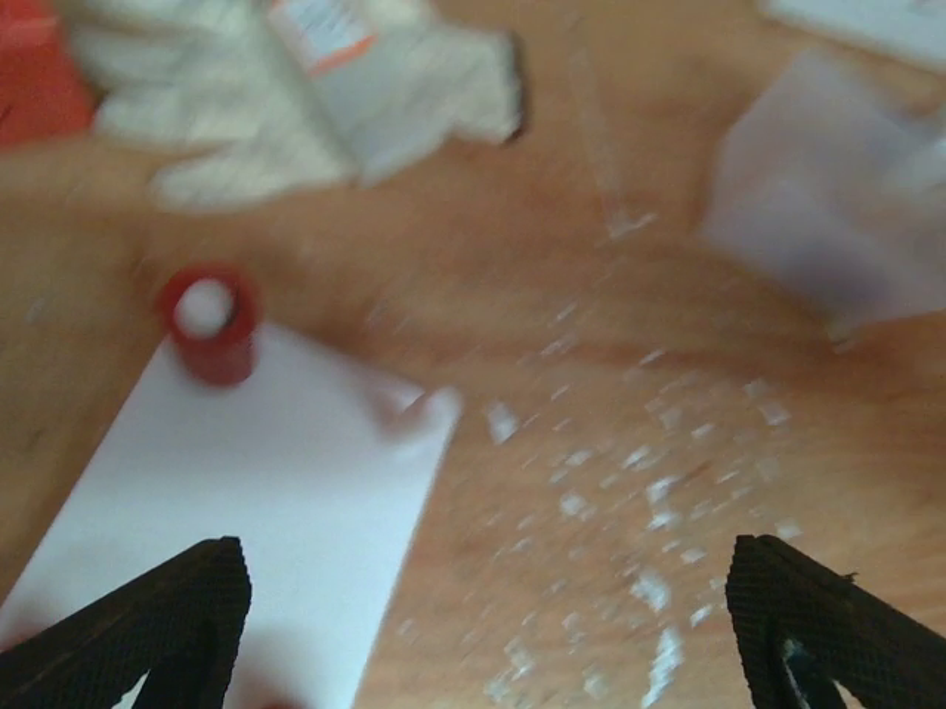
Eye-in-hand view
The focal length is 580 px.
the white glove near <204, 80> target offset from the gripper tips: Left: 13.1 cm, up: 7.5 cm, forward: 22.0 cm.
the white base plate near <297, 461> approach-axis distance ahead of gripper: 11.7 cm.
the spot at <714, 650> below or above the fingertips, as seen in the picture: Below.
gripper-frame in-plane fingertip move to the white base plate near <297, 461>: Left: 7.6 cm, down: 6.3 cm.
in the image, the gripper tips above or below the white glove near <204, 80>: Below.
